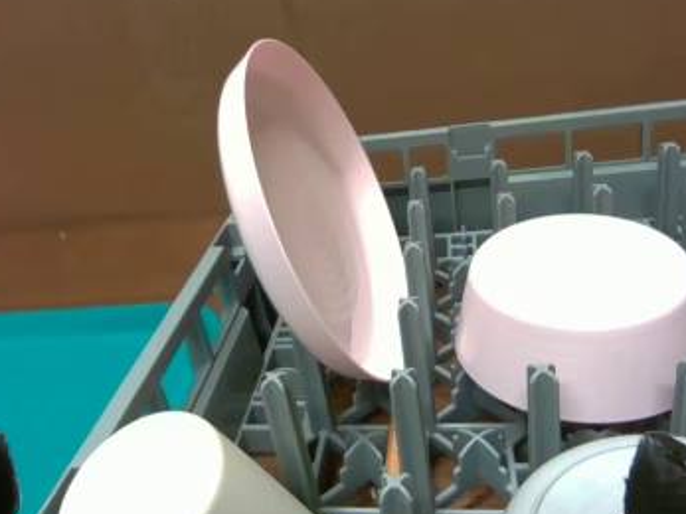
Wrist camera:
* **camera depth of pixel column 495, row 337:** 28.4 cm
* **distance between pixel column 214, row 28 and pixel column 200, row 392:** 38.6 cm
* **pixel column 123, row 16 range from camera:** 58.2 cm
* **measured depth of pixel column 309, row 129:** 36.8 cm
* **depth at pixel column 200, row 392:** 30.7 cm
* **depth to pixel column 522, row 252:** 30.9 cm
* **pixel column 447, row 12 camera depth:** 54.1 cm
